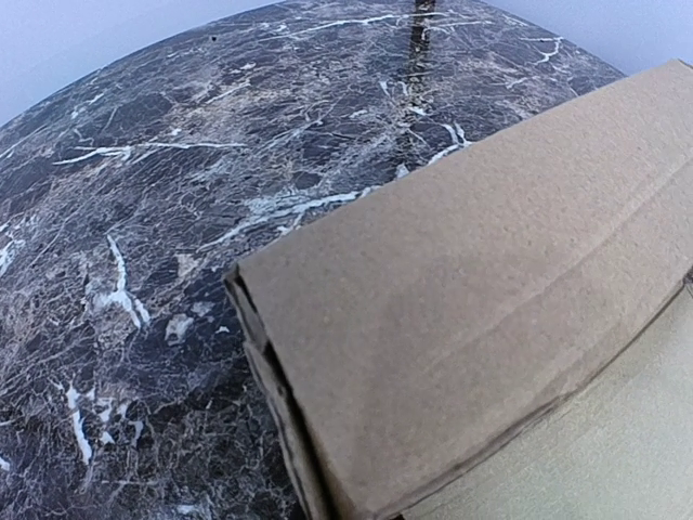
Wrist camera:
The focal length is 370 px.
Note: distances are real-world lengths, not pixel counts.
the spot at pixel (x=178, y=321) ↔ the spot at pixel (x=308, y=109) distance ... 7.1 inches.
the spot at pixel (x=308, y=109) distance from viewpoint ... 10.3 inches.
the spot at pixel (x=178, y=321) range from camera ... 6.5 inches.
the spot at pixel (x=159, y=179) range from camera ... 8.6 inches.
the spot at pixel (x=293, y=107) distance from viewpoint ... 10.3 inches.
